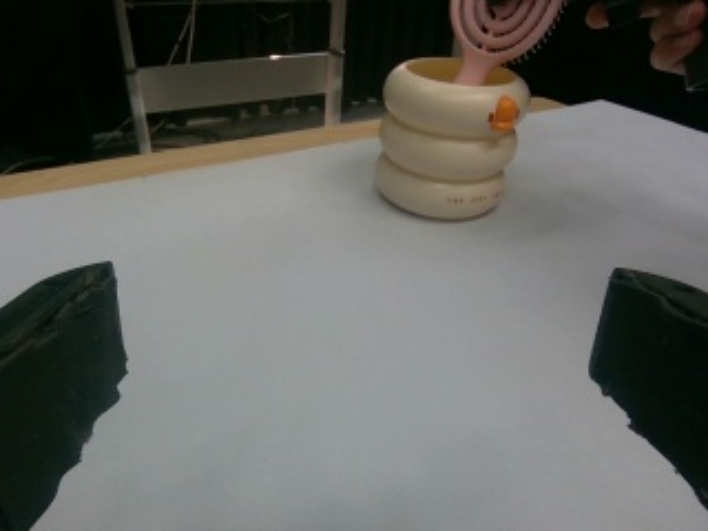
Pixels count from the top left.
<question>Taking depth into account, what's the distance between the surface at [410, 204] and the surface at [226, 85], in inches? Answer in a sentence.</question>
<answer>My estimate is 61.0 inches.</answer>
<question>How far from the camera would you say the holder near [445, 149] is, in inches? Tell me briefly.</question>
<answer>13.2 inches.</answer>
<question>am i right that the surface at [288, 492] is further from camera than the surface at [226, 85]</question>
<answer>No.</answer>
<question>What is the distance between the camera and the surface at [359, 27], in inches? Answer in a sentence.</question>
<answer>Its depth is about 88.3 inches.</answer>
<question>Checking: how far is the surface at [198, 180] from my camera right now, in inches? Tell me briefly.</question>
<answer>15.7 inches, roughly.</answer>
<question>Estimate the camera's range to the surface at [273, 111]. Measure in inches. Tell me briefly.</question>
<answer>About 88.5 inches.</answer>
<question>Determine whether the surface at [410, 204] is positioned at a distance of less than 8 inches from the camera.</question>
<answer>No.</answer>
